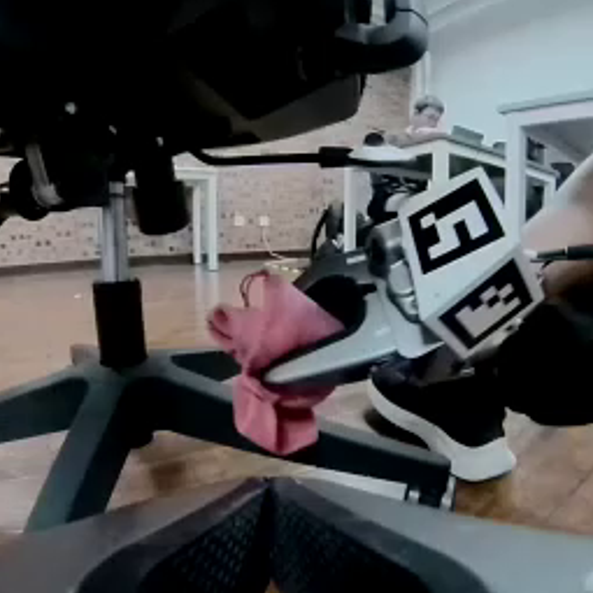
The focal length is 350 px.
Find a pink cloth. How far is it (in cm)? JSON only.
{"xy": [277, 417], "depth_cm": 25.2}
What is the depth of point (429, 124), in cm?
235.2
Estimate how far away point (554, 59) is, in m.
2.21
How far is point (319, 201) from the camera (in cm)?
362.7
